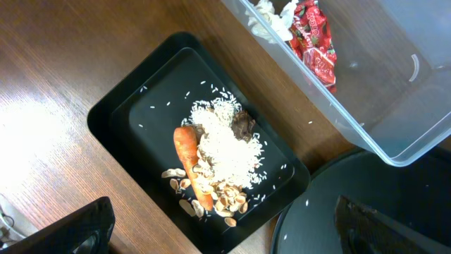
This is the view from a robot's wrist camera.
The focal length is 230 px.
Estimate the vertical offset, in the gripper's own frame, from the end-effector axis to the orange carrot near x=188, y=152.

The TCP, moving up or down in the gripper frame to center on the orange carrot near x=188, y=152, needs to go 99 mm down.

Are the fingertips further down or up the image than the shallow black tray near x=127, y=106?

The fingertips are further down in the image.

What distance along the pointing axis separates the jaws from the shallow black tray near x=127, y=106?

Projected onto the approach axis, the distance from the fingertips to the shallow black tray near x=127, y=106 comes to 242 mm.

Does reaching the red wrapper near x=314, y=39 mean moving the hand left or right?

To line up with the red wrapper near x=314, y=39, the gripper must shift right.

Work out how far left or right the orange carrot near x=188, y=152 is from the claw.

The arm's lateral step to align the jaws with the orange carrot near x=188, y=152 is 52 mm to the left.

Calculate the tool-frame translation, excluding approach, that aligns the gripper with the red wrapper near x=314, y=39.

The in-plane displacement from the gripper axis to the red wrapper near x=314, y=39 amounts to 122 mm to the right and 44 mm up.

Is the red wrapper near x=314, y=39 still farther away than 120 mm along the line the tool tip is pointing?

yes

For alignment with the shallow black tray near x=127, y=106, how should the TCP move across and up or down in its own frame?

To line the gripper up with the shallow black tray near x=127, y=106 in its own frame, it should move 144 mm to the left and 46 mm down.

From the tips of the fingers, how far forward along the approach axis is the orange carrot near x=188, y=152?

Only counting the approach direction, the orange carrot near x=188, y=152 is forward of the fingertip plane by 200 mm.

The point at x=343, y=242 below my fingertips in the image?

Yes.

